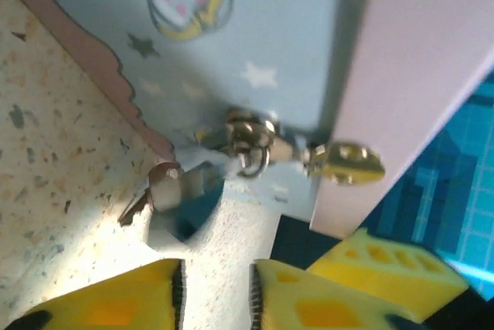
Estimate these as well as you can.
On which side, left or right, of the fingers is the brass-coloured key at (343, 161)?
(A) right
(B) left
A
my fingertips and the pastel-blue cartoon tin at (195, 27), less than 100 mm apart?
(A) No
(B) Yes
B
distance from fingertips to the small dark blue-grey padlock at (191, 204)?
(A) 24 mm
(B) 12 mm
A
